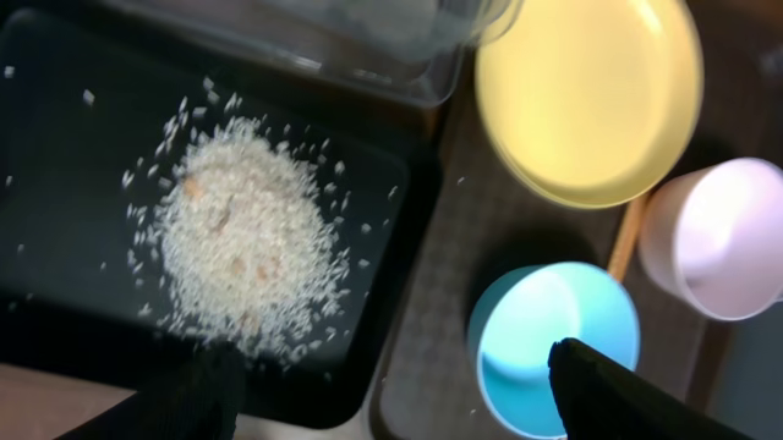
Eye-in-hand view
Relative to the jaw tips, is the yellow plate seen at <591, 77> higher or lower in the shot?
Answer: Higher.
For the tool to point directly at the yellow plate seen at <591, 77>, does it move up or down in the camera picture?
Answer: up
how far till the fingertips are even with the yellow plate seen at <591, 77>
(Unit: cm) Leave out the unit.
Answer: 24.9
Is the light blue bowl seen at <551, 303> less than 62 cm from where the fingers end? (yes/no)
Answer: Yes.
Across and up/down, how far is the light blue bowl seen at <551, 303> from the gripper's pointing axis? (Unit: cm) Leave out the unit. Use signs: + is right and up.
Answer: 12.2, -12.1
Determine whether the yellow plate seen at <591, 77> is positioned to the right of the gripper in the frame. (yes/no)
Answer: Yes.
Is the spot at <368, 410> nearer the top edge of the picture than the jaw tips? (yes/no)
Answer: No.
